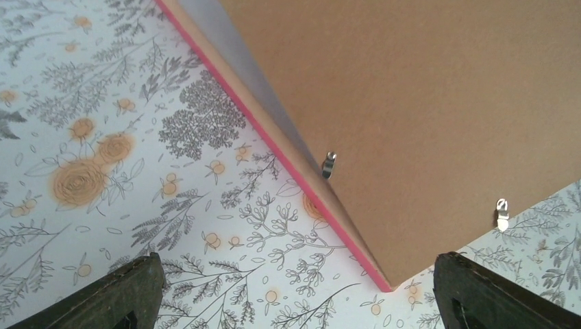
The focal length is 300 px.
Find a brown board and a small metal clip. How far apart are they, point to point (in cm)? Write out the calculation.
Brown board: at (428, 87), depth ~ 24.6 cm
Small metal clip: at (331, 157), depth ~ 25.0 cm
Offset in the image plane ~ 9.9 cm
Depth offset = 25.0 - 24.6 = 0.4 cm
Straight-line distance = sqrt(offset in the image plane**2 + depth offset**2) = sqrt(9.9**2 + 0.4**2) = 9.9 cm
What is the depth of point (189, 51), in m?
0.34
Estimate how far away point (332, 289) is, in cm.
25.2
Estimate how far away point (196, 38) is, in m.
0.34
